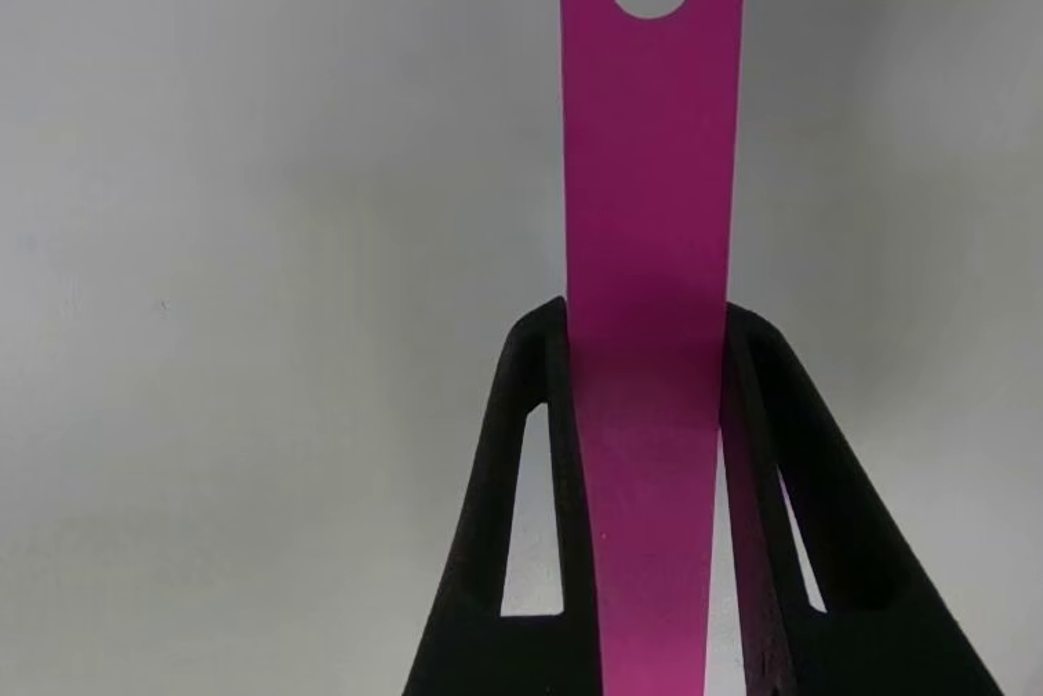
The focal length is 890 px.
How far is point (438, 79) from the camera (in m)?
0.14
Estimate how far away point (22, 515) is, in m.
0.15
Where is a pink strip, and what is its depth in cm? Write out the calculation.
Position in the image: (651, 293)
Edge pixels: (567, 323), (726, 323)
Size in the image = 726 - 567 = 159 px
Actual size: about 2.0 cm
Distance = focal length * actual size / size in the image = 890 * 2.0 / 159 = 11.2 cm
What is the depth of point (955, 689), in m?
0.07
